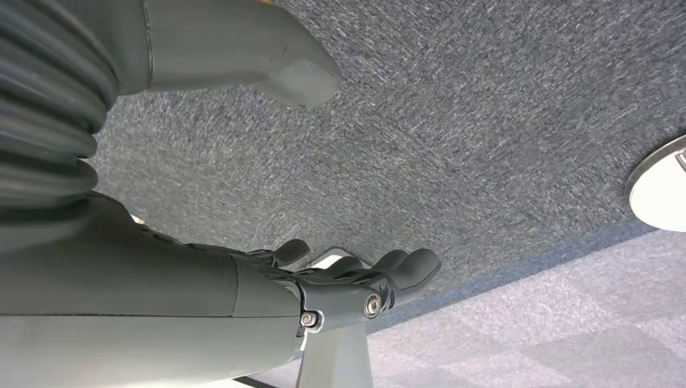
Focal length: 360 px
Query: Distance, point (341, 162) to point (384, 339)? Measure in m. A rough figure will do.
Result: 1.13m
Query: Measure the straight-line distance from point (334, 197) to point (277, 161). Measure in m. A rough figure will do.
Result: 0.21m
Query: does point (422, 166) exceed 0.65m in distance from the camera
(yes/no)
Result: yes
